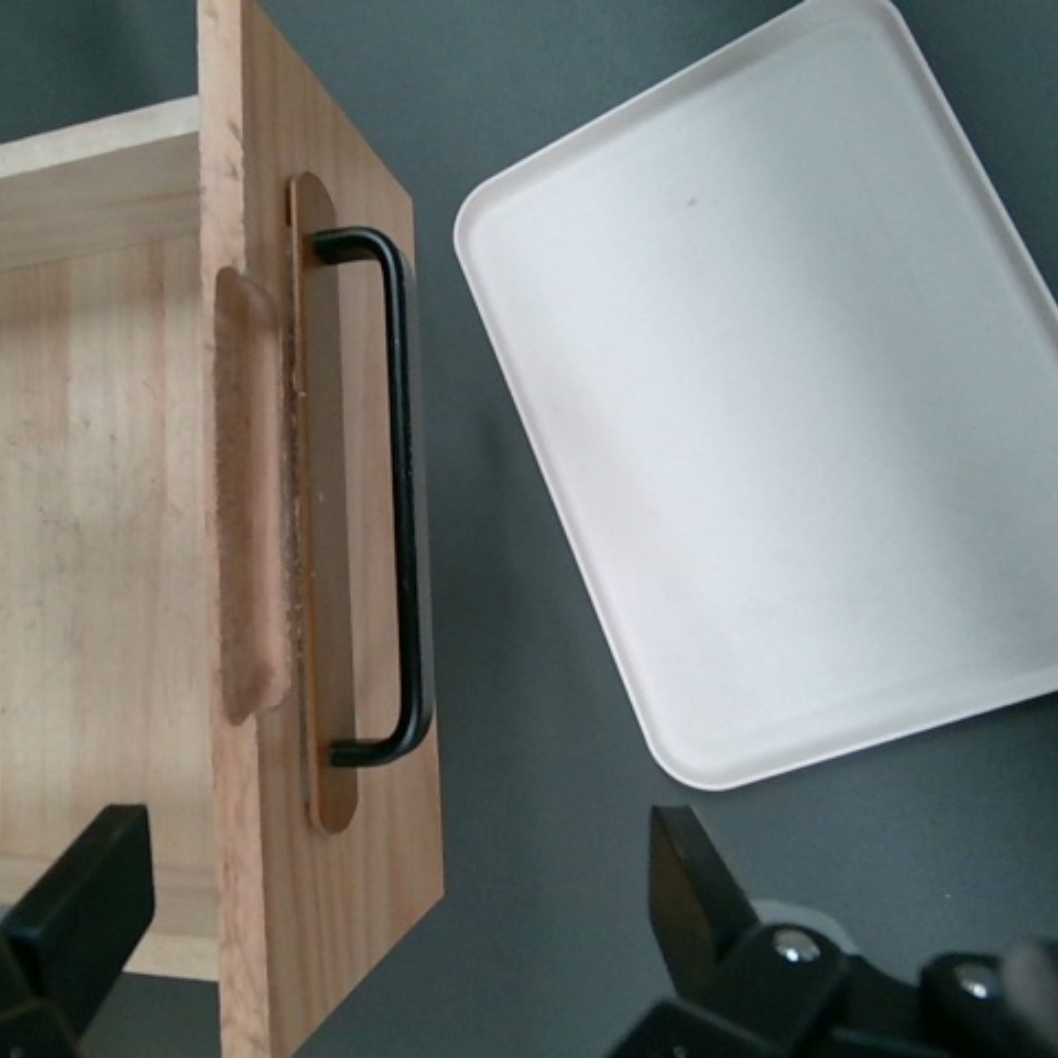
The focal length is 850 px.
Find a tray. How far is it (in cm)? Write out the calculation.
Pixel: (834, 450)
Edge pixels: (685, 70), (939, 724)
Size in pixels = √((939 − 685)² + (724 − 70)²) = 702 px
Actual size ≈ 38.8 cm
Depth = focal length × actual size / size in pixels = 850 × 38.8 / 702 = 47.0 cm
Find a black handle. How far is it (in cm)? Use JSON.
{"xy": [342, 243], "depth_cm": 26.6}
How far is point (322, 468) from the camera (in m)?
0.27
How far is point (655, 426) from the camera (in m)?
0.49
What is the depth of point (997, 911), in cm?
41.8
